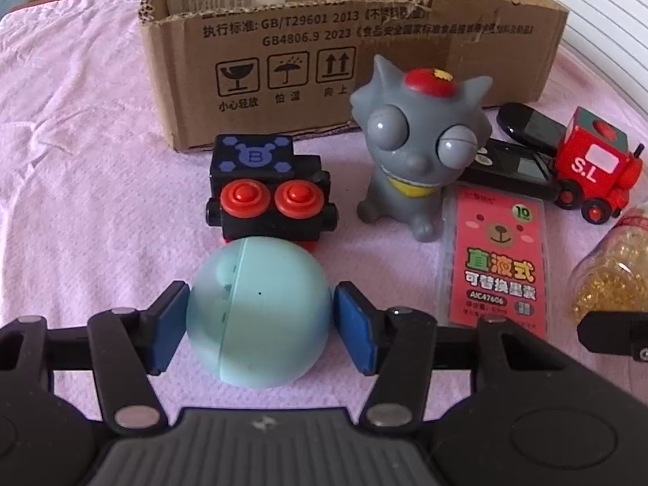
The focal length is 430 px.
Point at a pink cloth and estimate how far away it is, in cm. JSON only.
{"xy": [50, 172], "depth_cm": 21.1}
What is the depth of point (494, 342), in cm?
7.6
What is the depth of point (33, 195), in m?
0.20
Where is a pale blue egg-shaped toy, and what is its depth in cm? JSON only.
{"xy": [260, 312], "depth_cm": 12.4}
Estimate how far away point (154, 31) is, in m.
0.17
